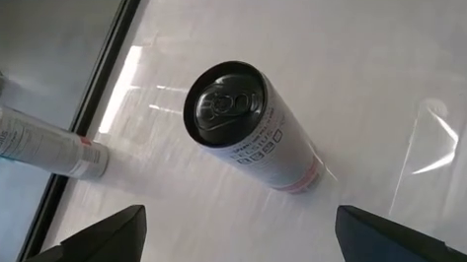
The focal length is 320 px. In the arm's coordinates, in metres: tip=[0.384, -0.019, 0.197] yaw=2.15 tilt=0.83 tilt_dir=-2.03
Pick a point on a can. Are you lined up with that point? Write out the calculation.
Can: at (241, 123)
Going straight down, the gripper lands at: (342, 255)
Gap right in the image ≈ -0.022 m
Gap up in the image ≈ 0.063 m
Image right, in the arm's axes = (cos(yaw), sin(yaw)) = (cos(2.15), sin(2.15)) = (-0.547, 0.837)
Image up, in the arm's axes = (-sin(yaw), cos(yaw)) = (-0.837, -0.547)
Move = gap right × image right + gap up × image up = -0.022 × (-0.547, 0.837) + 0.063 × (-0.837, -0.547) = (-0.041, -0.053) m
New position = tip + move = (0.384, -0.019) + (-0.041, -0.053) = (0.343, -0.072) m
Distance to move = √((-0.041)² + (-0.053)²) = 0.067 m
Lined up (within 0.02 m)? 0.067 ≥ 0.02, so no
